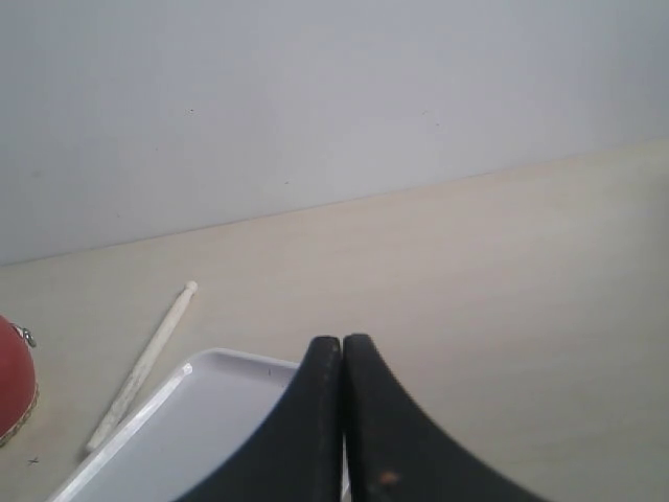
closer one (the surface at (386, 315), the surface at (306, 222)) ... The surface at (386, 315).
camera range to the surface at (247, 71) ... 24 inches.
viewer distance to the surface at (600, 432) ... 12 inches.
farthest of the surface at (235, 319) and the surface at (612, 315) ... The surface at (235, 319).
